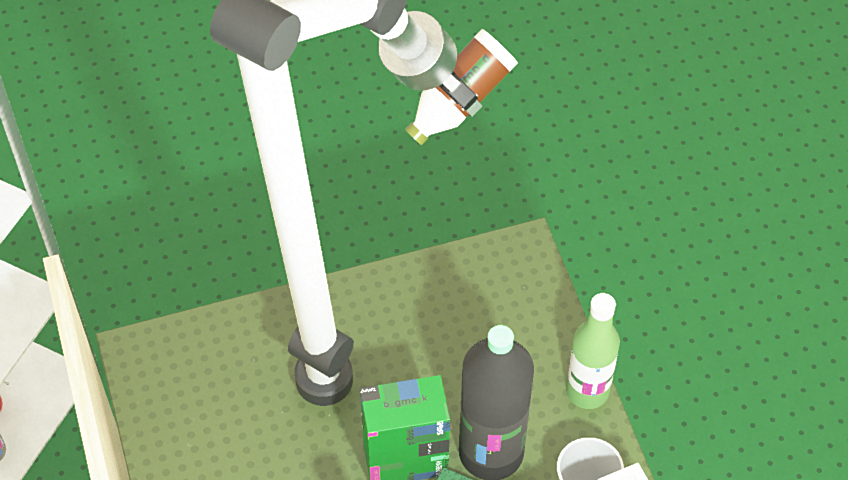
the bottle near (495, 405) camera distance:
2.03 m
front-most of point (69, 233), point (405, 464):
point (405, 464)
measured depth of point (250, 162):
3.35 m
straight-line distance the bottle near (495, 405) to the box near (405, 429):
0.13 m
